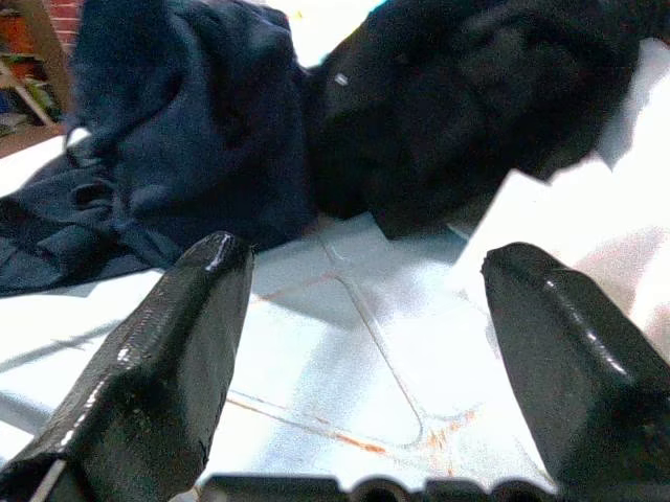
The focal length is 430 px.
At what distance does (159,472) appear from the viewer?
6.3cm

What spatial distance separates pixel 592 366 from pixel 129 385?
0.065 meters

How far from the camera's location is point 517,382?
8.7cm

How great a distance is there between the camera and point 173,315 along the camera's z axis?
65 millimetres

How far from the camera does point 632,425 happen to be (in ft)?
0.193

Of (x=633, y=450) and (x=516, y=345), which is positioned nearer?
(x=633, y=450)

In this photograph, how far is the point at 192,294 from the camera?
7.0cm

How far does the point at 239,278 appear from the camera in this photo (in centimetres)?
8.8

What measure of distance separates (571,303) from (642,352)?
12 mm

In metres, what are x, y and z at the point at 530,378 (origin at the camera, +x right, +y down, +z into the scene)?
(0.037, 0.025, 0.081)

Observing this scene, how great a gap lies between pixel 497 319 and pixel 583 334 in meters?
0.031

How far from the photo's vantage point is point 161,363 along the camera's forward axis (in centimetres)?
5.9

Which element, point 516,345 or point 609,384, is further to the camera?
point 516,345

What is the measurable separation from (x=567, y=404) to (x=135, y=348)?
0.067 metres

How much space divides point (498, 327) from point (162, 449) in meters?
0.072

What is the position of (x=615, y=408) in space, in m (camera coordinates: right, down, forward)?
(0.039, 0.023, 0.059)

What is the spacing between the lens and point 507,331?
0.091 metres

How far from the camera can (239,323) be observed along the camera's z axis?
91mm

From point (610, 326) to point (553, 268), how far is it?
1.7cm

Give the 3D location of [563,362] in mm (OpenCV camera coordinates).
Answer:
(37, 19, 68)
